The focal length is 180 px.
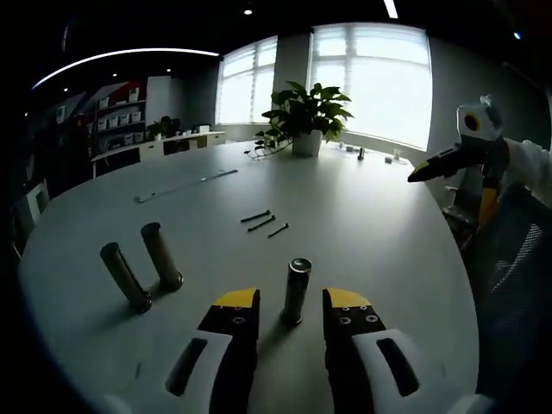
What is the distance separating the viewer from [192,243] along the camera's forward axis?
0.205 metres

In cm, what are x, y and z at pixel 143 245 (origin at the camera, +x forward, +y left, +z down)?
(18.3, 19.0, 4.6)

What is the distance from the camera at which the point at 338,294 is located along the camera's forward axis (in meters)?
0.099

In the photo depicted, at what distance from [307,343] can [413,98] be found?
2.567 m

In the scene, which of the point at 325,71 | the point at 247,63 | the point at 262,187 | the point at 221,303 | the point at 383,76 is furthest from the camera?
the point at 247,63

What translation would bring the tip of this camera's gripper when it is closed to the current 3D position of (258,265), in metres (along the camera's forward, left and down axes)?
(0.070, 0.034, -0.001)

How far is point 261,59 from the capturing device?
252.1cm

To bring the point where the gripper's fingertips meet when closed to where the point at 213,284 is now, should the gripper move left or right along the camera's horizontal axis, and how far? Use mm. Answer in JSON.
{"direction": "left", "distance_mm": 74}

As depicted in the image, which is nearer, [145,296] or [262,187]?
[145,296]

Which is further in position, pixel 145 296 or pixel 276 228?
pixel 276 228

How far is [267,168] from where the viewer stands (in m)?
0.549

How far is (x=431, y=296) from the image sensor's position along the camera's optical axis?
0.461ft

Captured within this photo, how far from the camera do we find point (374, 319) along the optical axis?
0.071 m

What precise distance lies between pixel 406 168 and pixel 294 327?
44.22 inches

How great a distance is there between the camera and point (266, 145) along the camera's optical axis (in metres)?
0.658

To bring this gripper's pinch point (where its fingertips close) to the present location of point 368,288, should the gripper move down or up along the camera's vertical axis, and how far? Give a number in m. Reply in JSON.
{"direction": "down", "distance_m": 0.021}

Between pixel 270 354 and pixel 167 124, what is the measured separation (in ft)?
12.146

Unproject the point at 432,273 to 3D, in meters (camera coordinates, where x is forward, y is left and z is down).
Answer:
(0.172, -0.189, 0.082)

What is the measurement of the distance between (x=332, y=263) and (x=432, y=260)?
159 millimetres

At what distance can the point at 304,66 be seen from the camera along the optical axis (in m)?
2.099

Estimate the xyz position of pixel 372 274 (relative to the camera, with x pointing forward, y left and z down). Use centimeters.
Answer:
(17.9, -9.4, 7.1)

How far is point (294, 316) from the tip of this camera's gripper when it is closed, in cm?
2.2

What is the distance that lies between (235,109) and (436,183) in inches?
148.71

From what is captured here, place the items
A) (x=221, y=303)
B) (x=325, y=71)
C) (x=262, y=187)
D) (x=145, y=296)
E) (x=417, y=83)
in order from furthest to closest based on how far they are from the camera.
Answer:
(x=325, y=71)
(x=417, y=83)
(x=262, y=187)
(x=145, y=296)
(x=221, y=303)

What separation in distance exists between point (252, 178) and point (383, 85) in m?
2.354

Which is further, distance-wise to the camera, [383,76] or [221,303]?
[383,76]

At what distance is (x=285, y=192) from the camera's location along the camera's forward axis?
0.377m
